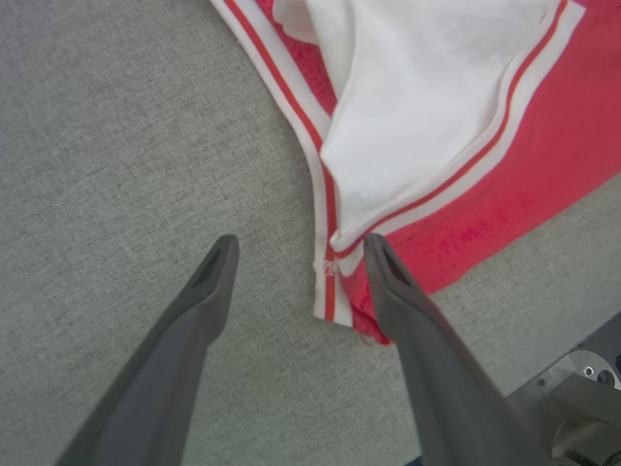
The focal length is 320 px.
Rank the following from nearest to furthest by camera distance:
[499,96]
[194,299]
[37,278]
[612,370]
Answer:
[194,299] < [37,278] < [499,96] < [612,370]

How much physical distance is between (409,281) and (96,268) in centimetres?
11.8

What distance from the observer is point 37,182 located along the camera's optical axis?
0.384 ft

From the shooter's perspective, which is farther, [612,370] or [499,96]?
[612,370]

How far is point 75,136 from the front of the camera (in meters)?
0.12

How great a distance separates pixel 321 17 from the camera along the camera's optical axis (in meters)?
0.12

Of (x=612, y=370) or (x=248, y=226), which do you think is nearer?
(x=248, y=226)

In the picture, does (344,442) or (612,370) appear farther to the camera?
(612,370)

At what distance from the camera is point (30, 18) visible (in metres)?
0.12

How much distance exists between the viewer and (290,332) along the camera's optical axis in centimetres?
13.5

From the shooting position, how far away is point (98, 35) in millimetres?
121

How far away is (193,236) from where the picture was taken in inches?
4.97

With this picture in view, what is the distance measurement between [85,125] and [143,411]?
0.388ft

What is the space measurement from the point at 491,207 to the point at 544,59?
70mm

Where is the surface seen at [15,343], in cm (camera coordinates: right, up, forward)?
(-11.9, -4.5, 11.6)

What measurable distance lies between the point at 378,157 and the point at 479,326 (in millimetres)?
95

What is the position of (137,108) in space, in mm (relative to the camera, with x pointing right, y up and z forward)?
(-71, 52, 122)

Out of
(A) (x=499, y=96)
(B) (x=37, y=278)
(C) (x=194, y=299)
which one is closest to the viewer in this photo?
(C) (x=194, y=299)

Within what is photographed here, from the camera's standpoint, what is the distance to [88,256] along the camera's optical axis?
120mm

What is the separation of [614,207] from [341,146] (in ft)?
0.49

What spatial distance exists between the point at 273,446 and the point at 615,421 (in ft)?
1.18

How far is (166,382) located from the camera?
0.198ft

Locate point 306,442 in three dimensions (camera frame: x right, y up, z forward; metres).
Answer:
(-0.002, -0.092, 0.139)
